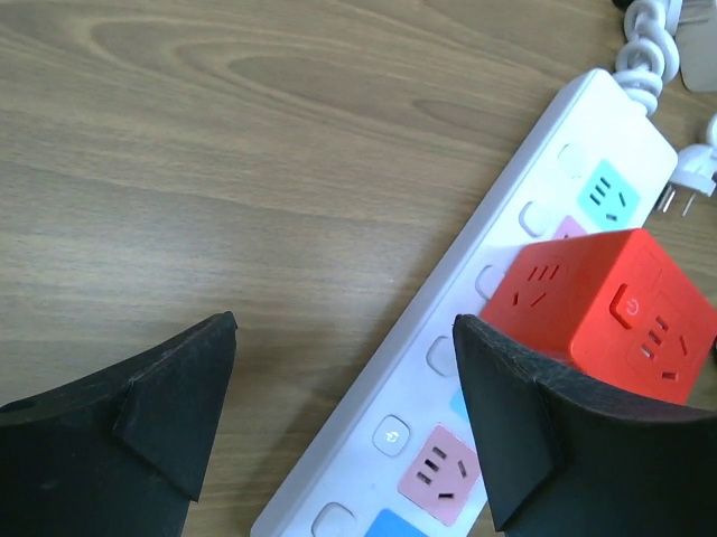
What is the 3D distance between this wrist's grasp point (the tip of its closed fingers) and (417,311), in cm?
6.3

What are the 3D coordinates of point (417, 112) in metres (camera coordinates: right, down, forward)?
(0.030, -0.087, 0.234)

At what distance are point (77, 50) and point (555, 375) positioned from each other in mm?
217

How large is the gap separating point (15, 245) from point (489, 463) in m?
0.189

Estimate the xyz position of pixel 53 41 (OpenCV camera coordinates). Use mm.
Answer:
(-128, -97, 180)

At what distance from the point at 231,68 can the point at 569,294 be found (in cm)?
17.7

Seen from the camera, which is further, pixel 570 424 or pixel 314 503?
pixel 314 503

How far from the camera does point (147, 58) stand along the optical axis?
191 mm

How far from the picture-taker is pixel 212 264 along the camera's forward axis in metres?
0.194

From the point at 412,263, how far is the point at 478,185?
0.061 meters

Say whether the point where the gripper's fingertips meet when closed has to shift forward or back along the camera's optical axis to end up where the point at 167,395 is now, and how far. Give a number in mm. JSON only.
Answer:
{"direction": "back", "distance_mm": 48}

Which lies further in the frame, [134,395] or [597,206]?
[597,206]

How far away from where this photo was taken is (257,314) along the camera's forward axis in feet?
0.651

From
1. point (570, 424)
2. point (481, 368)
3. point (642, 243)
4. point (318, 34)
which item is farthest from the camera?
point (318, 34)

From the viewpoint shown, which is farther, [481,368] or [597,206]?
[597,206]

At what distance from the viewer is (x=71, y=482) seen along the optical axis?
6.8 centimetres

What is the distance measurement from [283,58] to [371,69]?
0.149ft

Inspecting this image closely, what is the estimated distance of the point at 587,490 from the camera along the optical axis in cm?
6.6

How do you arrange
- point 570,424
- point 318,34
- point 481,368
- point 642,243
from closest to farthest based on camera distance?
1. point 570,424
2. point 481,368
3. point 642,243
4. point 318,34

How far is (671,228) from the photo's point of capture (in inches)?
11.46

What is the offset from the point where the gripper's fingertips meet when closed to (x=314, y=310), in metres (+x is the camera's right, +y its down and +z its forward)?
(-0.017, 0.001, 0.058)

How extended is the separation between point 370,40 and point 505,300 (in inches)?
5.92

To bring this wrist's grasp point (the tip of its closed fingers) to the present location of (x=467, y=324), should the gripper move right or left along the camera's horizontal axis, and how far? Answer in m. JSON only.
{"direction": "right", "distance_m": 0.039}

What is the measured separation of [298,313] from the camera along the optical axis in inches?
8.06

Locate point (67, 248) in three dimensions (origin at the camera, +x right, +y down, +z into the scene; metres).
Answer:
(-0.119, -0.010, 0.176)

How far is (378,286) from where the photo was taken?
8.61 inches

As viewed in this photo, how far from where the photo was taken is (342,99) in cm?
22.0
